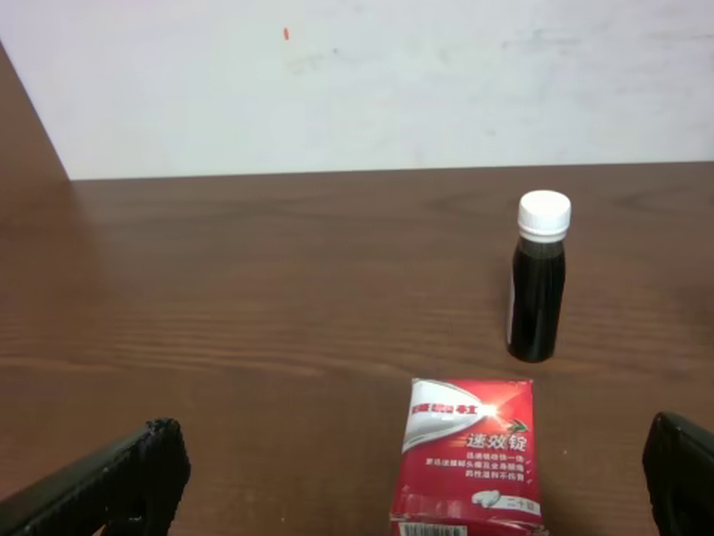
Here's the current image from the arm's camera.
Q1. To put the white cap located at 545,216 dead centre, is aiming the camera a bit more to the left the correct fix?
A1. no

Q2. Is the strip of image to the left of the white cap located at 545,216 wider than the strip to its right?
A2. yes

